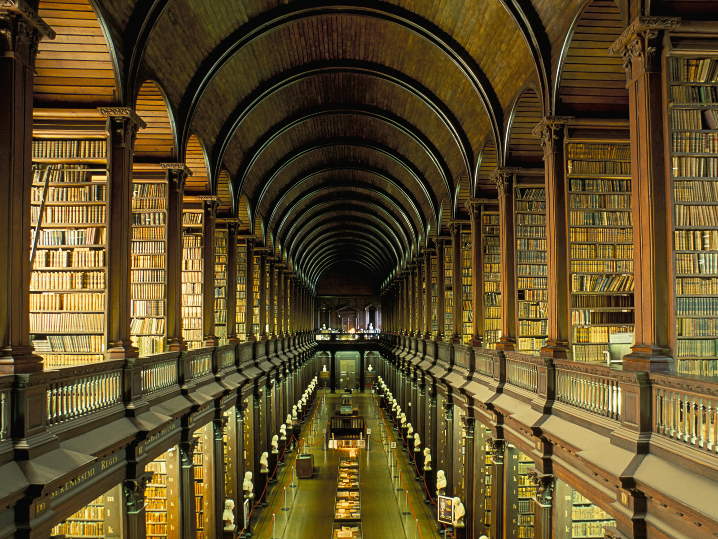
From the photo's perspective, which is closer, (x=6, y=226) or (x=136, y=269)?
(x=6, y=226)

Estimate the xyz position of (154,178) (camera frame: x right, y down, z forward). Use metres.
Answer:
(-3.30, -1.47, 9.22)

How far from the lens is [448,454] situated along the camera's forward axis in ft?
42.9

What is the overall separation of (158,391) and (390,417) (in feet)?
68.2

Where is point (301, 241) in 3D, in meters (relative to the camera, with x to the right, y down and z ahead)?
(-3.09, -1.47, 30.72)

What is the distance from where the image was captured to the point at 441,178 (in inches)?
612

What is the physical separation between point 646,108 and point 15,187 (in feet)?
17.0

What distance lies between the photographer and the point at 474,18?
908cm

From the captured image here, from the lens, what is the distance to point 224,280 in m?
13.2

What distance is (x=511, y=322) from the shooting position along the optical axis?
30.2ft

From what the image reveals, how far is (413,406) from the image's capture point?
19.7 meters

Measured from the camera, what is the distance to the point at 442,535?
40.0ft

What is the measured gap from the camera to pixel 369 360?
43715mm

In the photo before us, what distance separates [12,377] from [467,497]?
846 centimetres

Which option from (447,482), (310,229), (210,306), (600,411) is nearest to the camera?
(600,411)

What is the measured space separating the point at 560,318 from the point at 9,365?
19.0 ft

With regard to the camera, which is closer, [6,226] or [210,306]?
[6,226]

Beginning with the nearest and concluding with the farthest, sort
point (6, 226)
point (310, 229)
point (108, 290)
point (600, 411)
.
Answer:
point (6, 226) < point (600, 411) < point (108, 290) < point (310, 229)

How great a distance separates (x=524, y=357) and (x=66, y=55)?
6.76 metres

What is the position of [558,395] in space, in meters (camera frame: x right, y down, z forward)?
(2.30, 1.44, 6.67)

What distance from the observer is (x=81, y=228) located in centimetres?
700

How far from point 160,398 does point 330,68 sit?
26.4ft
